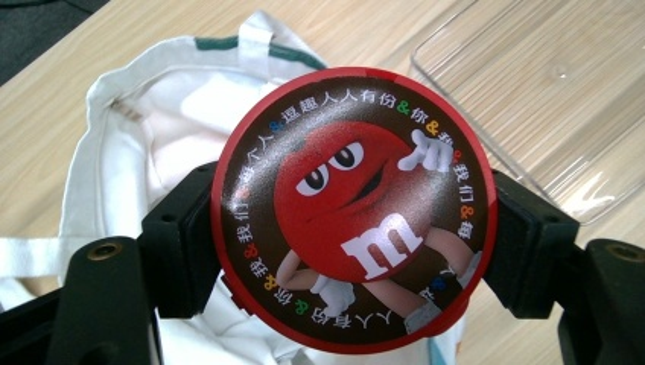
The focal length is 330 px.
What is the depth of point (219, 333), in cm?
25.8
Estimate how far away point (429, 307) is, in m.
0.075
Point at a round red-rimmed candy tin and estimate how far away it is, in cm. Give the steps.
Location: (355, 209)
Endpoints: (212, 209), (495, 209)
Apparent size = 495 - 212 = 283 px
Actual size ≈ 6.5 cm
Distance = focal length × actual size / apparent size = 330 × 6.5 / 283 = 7.6 cm
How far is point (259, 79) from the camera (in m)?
0.257
